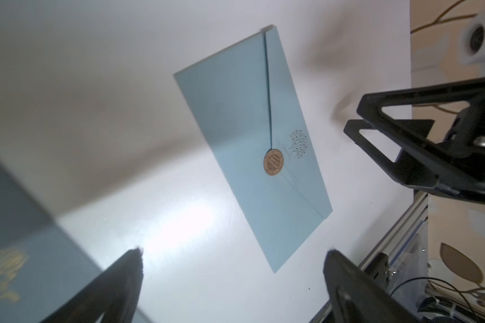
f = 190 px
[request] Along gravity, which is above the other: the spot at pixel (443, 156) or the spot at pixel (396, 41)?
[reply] the spot at pixel (443, 156)
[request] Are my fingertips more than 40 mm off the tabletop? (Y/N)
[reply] Y
